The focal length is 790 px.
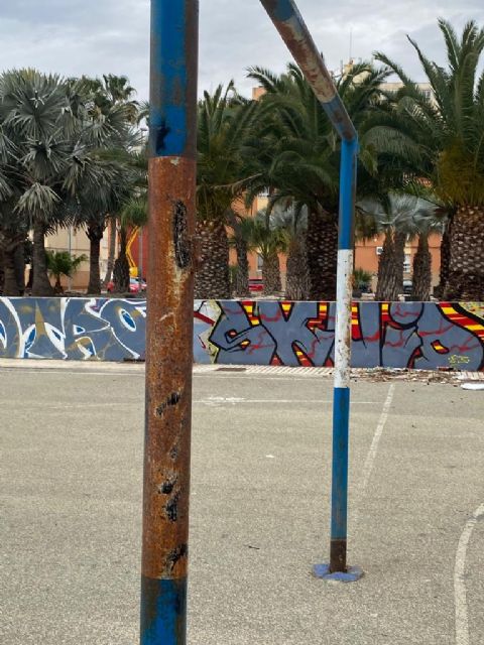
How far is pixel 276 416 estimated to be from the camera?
10914 millimetres

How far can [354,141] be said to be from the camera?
16.0 ft

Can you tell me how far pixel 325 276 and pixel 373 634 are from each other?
1892cm

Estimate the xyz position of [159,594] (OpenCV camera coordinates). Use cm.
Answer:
(-23, 75, 219)

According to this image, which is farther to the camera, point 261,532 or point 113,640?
point 261,532

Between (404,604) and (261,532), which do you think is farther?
(261,532)

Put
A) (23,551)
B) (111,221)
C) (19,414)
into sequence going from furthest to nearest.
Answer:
(111,221) → (19,414) → (23,551)

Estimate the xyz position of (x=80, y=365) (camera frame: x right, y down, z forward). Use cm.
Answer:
(-352, 93, 1719)

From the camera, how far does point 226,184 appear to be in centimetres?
2155

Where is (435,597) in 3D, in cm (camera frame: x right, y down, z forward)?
(112, 159, 457)

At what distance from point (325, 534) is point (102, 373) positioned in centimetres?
1073

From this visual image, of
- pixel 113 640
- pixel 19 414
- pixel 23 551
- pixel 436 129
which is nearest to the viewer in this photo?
pixel 113 640

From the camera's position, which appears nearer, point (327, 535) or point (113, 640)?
point (113, 640)

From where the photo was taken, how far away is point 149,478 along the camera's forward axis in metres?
2.21

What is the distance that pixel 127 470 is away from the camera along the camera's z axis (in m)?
7.61

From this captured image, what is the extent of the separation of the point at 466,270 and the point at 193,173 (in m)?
17.9

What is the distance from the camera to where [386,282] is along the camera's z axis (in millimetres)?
36031

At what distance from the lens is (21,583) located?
4.73m

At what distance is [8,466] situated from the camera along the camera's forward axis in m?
7.75

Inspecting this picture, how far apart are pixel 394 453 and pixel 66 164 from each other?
67.2 ft

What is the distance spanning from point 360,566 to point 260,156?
18207 millimetres

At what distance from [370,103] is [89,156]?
31.3 ft

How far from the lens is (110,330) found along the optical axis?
698 inches
